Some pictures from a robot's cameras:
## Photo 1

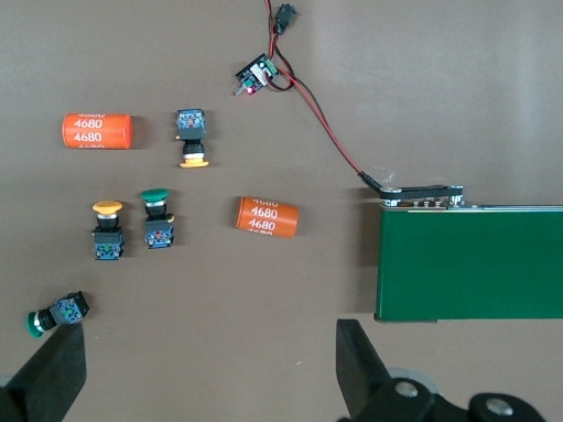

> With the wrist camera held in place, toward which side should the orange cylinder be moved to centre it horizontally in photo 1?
right
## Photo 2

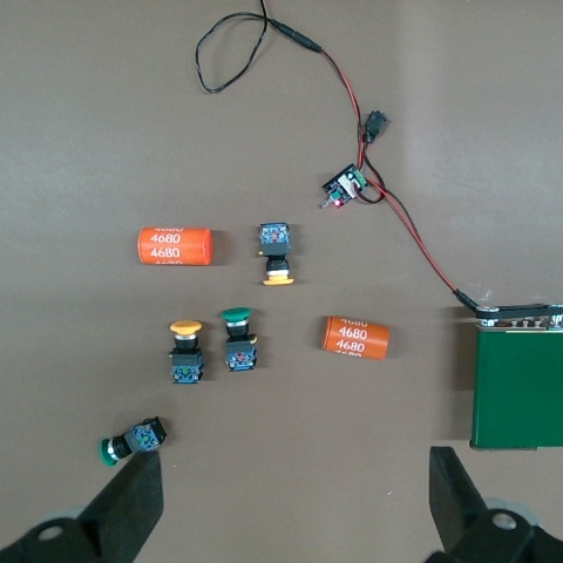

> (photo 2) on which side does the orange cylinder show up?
left
